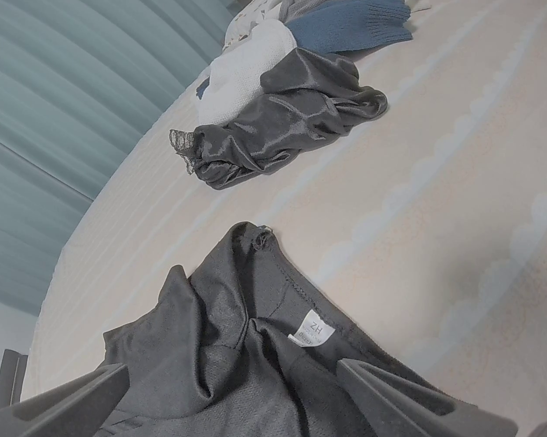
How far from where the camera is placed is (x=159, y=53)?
1067mm

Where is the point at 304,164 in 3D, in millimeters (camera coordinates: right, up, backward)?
(29, 50, -212)

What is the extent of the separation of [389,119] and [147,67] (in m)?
1.441

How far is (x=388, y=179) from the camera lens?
157 millimetres

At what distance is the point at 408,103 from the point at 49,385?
0.800 m

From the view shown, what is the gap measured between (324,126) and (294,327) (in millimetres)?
165

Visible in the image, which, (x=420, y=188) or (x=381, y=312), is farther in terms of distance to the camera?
(x=420, y=188)

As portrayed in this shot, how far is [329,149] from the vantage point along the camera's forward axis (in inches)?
8.12

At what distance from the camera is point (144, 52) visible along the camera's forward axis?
1.022 m

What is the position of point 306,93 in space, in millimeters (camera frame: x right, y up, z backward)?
(33, 113, -198)

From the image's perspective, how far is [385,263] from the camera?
5.02 inches

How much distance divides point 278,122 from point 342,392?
21.3 centimetres

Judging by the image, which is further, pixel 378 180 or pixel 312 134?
pixel 312 134

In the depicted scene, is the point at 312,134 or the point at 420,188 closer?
the point at 420,188

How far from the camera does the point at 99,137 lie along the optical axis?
1.125 meters

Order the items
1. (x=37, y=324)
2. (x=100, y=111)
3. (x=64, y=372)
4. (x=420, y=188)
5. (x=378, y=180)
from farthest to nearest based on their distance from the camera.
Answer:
(x=100, y=111) → (x=37, y=324) → (x=64, y=372) → (x=378, y=180) → (x=420, y=188)

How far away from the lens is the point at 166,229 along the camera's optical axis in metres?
0.294

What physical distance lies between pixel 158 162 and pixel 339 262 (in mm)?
518

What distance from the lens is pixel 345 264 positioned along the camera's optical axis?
0.140m

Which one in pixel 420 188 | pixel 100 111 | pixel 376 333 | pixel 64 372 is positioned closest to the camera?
pixel 376 333

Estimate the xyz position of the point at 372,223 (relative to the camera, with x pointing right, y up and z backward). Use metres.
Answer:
(0.064, -0.002, -0.146)

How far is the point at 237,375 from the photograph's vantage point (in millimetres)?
117

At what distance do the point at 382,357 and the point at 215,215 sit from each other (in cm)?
20.2
